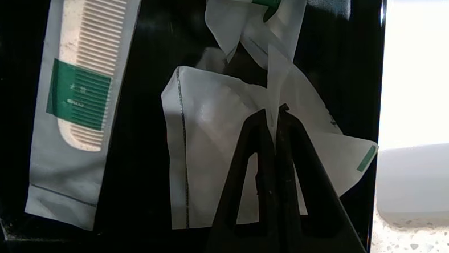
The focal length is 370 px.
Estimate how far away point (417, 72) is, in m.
0.161
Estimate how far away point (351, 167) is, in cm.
15.0
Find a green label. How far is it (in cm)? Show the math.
Position in the image: (79, 85)
Edges: (51, 86), (105, 103)
Apparent span = √((105 - 51)² + (103 - 86)²) = 57 px
Physical span ≈ 2.7 cm
Distance from the camera = focal length × physical span / apparent span = 370 × 2.7 / 57 = 17.5 cm
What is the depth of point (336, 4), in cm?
16.2
